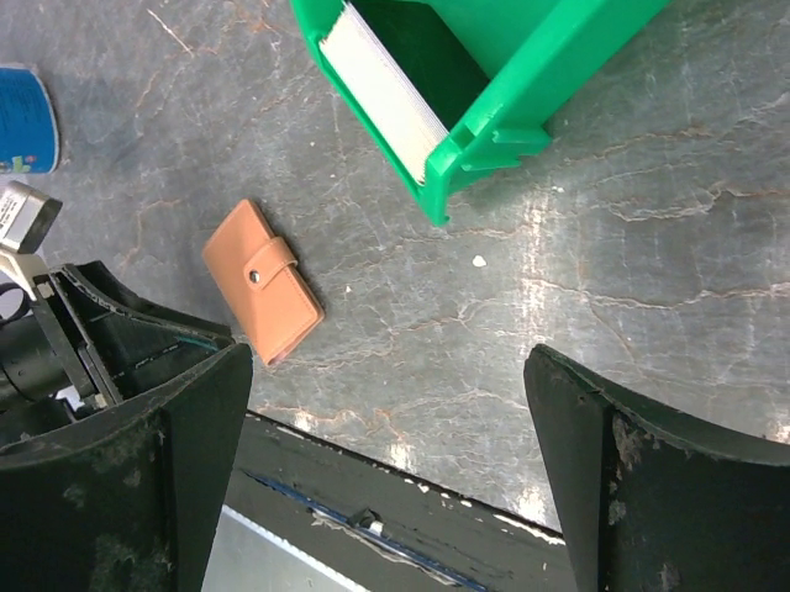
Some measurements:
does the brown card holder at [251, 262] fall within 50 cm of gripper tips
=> yes
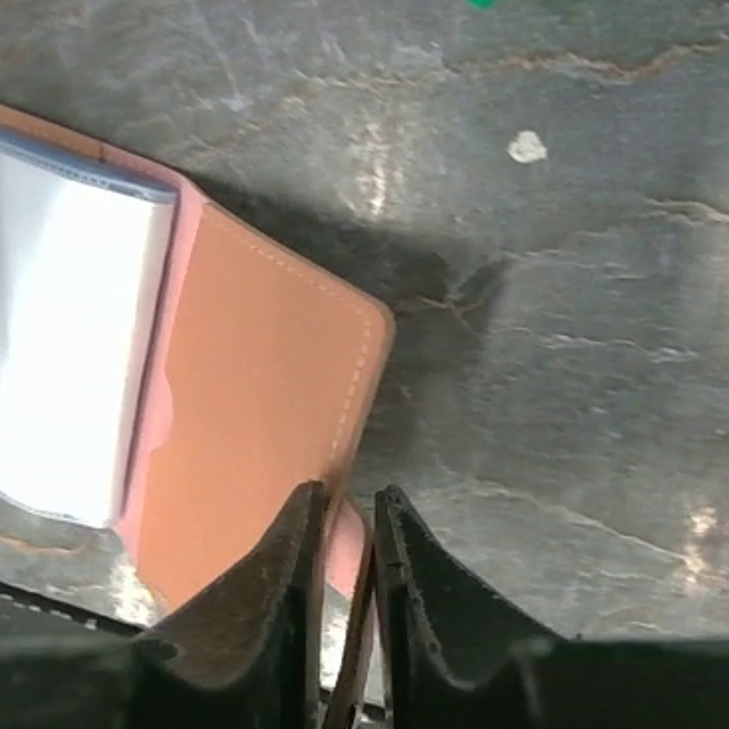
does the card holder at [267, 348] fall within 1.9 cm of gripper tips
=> no
